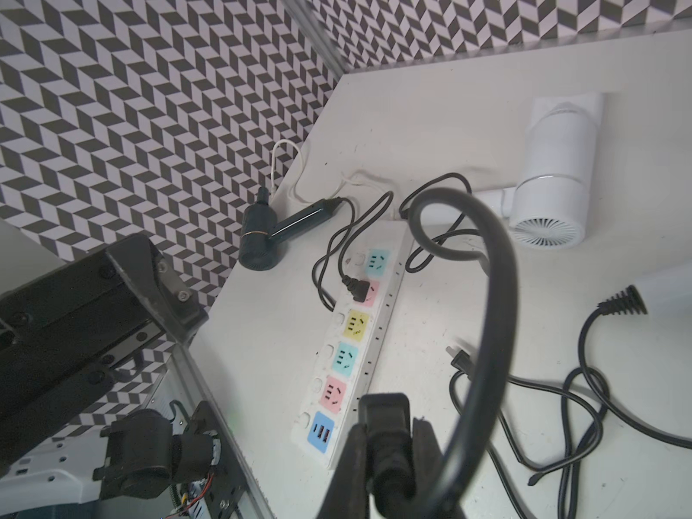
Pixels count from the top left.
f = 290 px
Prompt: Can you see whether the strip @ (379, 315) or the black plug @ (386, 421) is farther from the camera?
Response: strip

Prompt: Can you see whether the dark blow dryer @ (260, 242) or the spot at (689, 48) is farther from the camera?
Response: dark blow dryer @ (260, 242)

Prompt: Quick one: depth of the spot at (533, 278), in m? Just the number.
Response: 0.287

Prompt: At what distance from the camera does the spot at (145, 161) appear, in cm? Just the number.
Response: 56.8

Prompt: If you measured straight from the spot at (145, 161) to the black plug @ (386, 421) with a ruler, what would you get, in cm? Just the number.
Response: 64.3

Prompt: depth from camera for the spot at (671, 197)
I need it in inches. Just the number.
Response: 9.5

